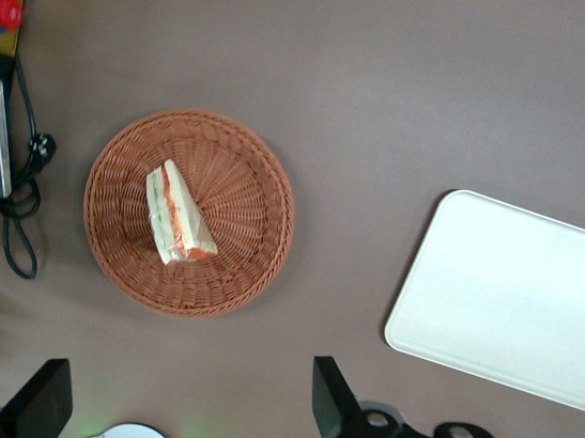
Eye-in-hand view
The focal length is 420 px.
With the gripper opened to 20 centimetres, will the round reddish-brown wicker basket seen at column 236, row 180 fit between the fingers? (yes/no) no
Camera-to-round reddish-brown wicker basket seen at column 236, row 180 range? Roughly 59.7 centimetres.
